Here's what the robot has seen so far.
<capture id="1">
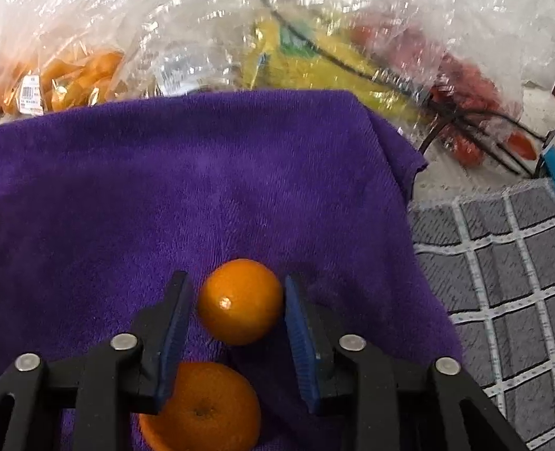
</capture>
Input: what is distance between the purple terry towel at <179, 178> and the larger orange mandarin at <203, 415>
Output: 13.4 cm
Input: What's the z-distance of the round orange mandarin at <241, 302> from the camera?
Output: 10.5 cm
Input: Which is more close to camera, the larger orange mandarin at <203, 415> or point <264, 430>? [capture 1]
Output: the larger orange mandarin at <203, 415>
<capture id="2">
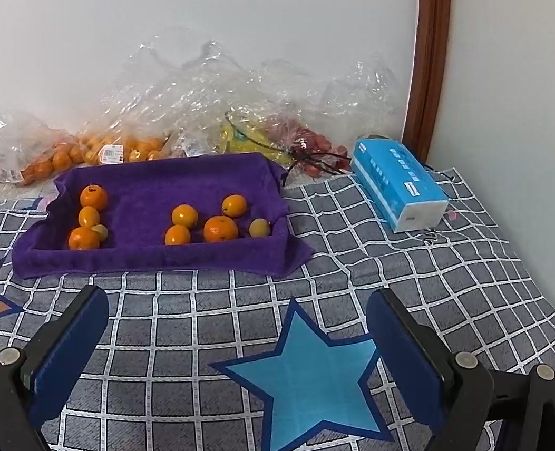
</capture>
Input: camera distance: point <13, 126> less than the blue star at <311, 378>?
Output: no
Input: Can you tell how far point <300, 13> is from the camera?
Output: 52.3 cm
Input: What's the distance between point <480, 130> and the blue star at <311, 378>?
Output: 53.6 cm
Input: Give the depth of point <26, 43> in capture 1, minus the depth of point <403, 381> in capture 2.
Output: 11.6 cm
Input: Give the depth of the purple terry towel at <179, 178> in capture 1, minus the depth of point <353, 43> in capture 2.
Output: -39.6 cm
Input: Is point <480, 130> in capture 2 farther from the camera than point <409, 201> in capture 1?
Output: yes
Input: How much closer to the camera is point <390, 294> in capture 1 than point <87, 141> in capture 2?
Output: 42.1 cm
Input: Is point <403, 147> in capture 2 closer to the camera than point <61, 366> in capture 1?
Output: no
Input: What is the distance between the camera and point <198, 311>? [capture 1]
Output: 11.0 cm
